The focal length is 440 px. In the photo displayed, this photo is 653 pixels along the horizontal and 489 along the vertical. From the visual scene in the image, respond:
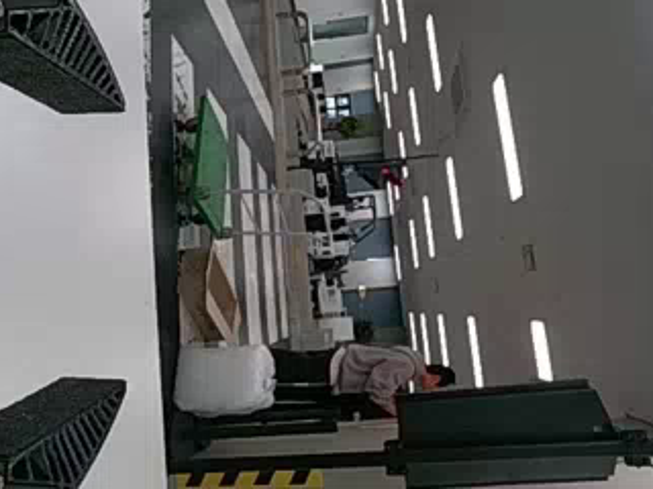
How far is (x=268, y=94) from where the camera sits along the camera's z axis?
695.8 cm

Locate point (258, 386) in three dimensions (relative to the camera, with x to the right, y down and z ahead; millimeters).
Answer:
(-378, 774, 2396)

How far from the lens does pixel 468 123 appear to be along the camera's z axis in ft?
19.339

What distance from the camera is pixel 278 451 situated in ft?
7.971

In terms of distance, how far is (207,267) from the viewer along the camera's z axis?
264.3 centimetres

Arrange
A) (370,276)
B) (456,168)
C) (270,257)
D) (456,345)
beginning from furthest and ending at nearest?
(370,276), (456,345), (456,168), (270,257)

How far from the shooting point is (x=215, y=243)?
9.495 ft

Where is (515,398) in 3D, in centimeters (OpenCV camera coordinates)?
(68.6, 56.5, 168.0)

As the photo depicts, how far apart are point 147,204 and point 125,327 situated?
20.1cm

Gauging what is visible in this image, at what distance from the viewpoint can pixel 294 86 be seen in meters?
7.859

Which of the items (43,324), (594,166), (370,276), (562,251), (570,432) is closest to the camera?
(43,324)

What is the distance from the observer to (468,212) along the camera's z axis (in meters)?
6.303

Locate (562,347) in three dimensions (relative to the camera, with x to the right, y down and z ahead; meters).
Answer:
(1.931, 0.851, 3.810)

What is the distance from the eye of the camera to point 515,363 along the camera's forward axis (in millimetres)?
4951

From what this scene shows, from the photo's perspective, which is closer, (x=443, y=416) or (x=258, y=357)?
(x=443, y=416)

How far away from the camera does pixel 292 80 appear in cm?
788.6

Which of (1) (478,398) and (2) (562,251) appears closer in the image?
(1) (478,398)

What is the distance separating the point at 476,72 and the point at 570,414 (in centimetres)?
469.0

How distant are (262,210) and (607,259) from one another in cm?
368.9

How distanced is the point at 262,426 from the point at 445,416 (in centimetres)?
108.2

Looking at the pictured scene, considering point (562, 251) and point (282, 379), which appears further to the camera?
point (562, 251)

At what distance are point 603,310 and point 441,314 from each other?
5.564m

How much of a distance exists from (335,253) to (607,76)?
7499 mm
